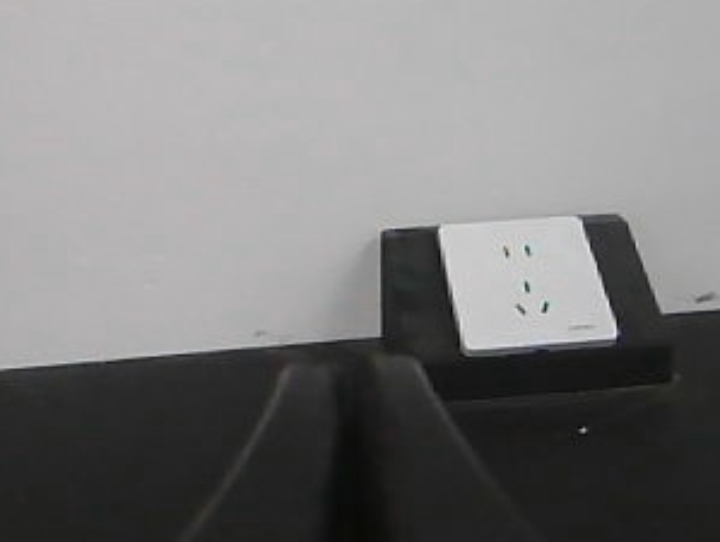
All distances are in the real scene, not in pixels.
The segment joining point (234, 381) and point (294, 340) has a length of 2.4 inches.
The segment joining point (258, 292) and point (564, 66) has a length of 8.8 inches.
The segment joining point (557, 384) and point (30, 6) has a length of 13.8 inches.
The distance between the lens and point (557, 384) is 25.6 inches.
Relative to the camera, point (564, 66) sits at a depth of 26.9 inches.
